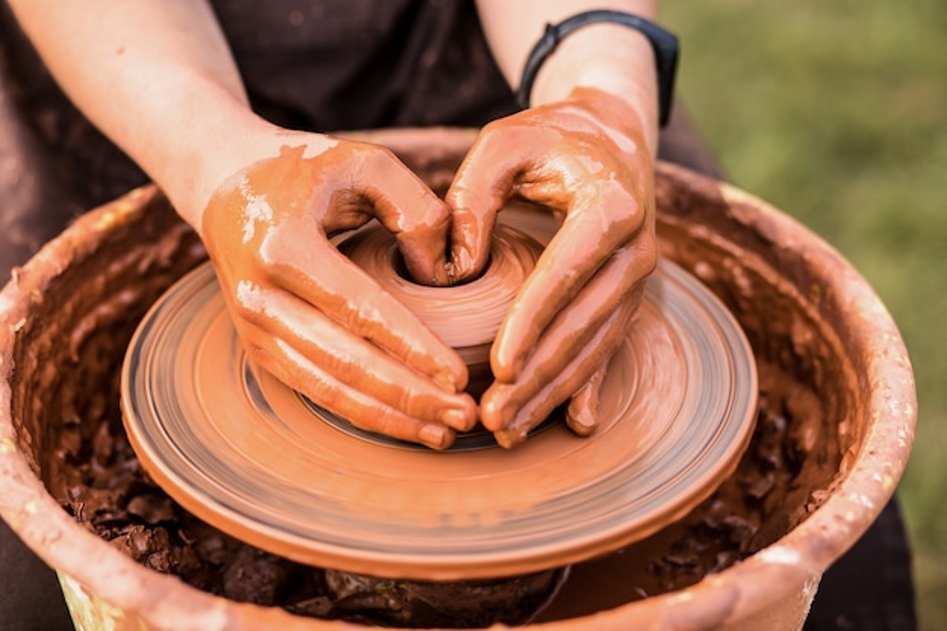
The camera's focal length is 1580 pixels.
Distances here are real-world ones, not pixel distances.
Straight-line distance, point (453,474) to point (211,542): 7 inches.
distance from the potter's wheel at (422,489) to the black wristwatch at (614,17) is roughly 12 inches
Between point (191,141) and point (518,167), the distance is 6 inches.
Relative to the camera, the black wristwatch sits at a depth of 31 inches.
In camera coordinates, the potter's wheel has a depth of 24 inches.
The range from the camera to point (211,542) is 29 inches.
